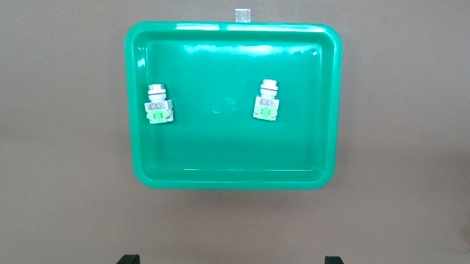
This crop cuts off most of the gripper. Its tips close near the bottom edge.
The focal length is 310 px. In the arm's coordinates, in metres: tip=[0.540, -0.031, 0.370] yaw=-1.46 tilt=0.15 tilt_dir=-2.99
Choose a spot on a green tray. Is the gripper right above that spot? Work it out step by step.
Green tray: pixel (212, 65)
Where the gripper would land: (245, 129)
Error right in the picture ≈ -0.051 m
Error up in the picture ≈ 0.107 m
Picture right, in the arm's axes = (cos(yaw), sin(yaw)) = (cos(-1.46), sin(-1.46)) = (0.111, -0.994)
Picture up, in the arm's axes = (-sin(yaw), cos(yaw)) = (0.994, 0.111)
Move = error right · picture right + error up · picture up = -0.051 · (0.111, -0.994) + 0.107 · (0.994, 0.111) = (0.101, 0.063) m
Goal = tip + move = (0.540, -0.031) + (0.101, 0.063) = (0.641, 0.032) m
Distance to move = √(0.101² + 0.063²) = 0.119 m
Lined up (within 0.02 m)? 0.119 ≥ 0.02, so no
